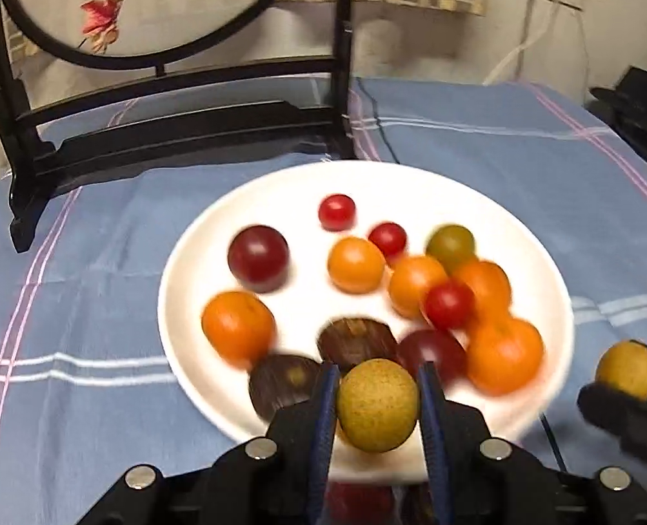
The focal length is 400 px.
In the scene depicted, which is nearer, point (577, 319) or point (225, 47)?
point (577, 319)

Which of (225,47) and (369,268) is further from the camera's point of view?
(225,47)

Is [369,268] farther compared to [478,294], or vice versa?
[369,268]

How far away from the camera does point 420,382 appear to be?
0.107 metres

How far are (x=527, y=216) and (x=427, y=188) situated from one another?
11.0 centimetres

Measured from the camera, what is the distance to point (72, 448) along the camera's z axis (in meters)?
0.181

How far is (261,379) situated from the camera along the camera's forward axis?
0.610 feet

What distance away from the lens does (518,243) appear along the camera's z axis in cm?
26.8

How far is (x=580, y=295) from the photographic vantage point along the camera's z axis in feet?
0.866

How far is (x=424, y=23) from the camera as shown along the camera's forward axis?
92.6 cm

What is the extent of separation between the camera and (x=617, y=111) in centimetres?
94.1

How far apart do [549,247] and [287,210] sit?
228 millimetres

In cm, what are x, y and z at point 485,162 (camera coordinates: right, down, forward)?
(17.9, -11.5, 41.0)

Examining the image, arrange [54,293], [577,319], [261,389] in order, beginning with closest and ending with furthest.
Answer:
[261,389], [577,319], [54,293]

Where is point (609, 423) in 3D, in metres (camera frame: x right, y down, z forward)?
(0.093, 0.054, 0.098)

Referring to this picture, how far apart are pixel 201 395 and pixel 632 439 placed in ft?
0.586

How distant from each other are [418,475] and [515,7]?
122.5 cm

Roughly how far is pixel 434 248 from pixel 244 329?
133 mm

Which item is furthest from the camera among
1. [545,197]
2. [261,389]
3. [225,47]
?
[225,47]

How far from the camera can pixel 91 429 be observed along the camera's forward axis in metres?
0.192

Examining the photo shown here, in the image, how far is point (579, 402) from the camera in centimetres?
11.0

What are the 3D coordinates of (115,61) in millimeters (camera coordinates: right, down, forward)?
(-195, -181, 291)

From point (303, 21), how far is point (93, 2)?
77.7 centimetres
